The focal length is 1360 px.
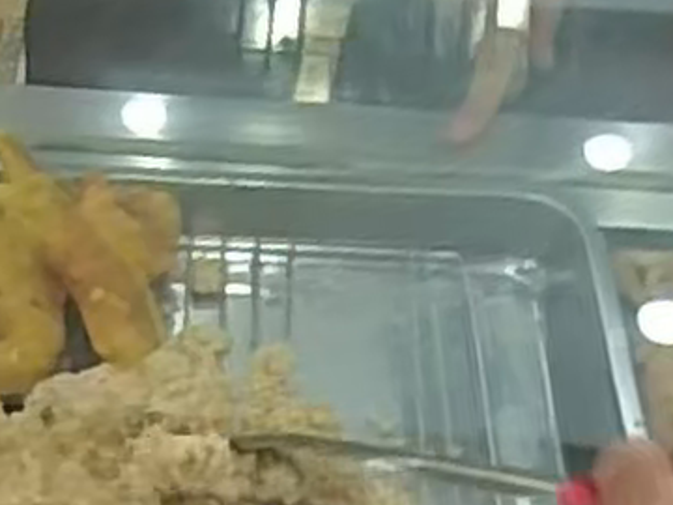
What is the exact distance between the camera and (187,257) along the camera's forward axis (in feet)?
2.28

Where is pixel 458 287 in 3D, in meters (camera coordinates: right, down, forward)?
(0.059, 0.018, 0.719)

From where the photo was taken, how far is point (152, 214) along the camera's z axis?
66.6 cm

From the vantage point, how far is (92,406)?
0.57 meters

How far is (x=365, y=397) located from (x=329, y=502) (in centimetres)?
21.1

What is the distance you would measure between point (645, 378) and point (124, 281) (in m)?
0.23

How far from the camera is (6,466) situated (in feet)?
1.82

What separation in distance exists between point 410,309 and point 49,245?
0.20m

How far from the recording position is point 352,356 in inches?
27.52

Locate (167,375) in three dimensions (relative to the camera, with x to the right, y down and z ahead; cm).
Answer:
(-7.3, 5.3, 59.2)

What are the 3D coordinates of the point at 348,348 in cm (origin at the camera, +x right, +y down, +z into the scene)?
(0.5, 4.9, 70.2)

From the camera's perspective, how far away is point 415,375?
689mm

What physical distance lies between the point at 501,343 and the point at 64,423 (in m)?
0.23

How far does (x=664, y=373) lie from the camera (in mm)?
640

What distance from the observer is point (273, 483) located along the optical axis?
45.6cm

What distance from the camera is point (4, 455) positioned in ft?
1.82
